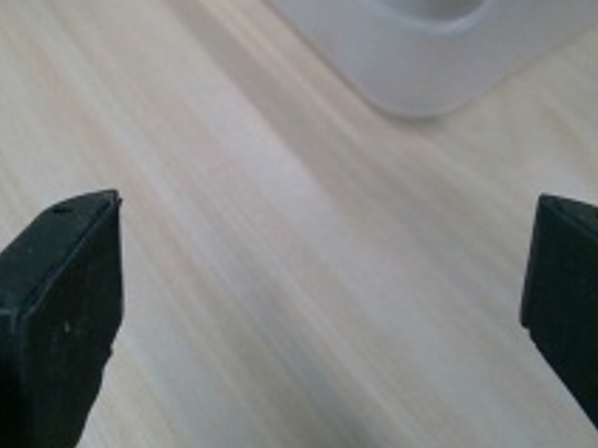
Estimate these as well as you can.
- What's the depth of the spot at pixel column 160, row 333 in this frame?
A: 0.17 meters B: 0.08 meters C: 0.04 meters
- A
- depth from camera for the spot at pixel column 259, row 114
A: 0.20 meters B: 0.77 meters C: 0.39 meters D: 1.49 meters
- A
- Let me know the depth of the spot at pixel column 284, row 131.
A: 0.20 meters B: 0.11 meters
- A
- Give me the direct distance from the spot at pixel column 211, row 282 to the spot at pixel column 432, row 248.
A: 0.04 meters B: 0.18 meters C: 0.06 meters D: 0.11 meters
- C
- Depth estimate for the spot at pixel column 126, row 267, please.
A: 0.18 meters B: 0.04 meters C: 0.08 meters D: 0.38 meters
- A
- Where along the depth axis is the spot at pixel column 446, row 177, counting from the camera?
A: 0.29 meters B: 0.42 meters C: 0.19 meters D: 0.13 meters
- C
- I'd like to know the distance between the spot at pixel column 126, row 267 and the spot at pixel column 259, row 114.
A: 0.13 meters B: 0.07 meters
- B
